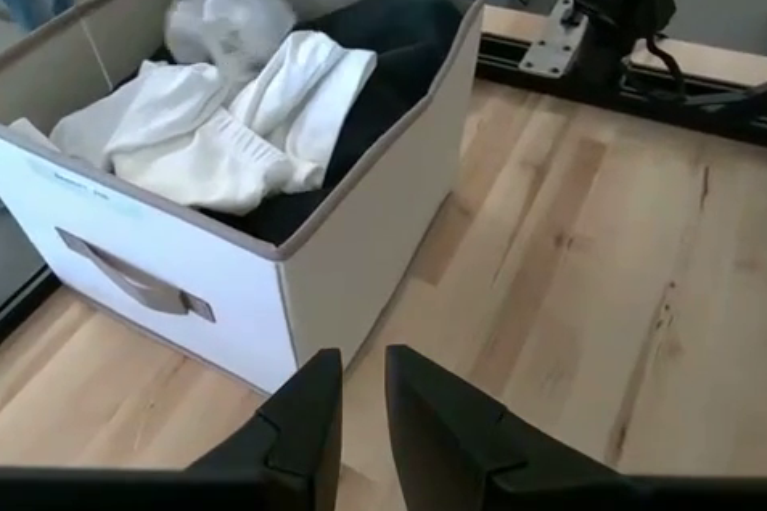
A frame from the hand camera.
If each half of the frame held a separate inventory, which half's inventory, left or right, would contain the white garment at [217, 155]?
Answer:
left
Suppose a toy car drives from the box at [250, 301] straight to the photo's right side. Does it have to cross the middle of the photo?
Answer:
yes
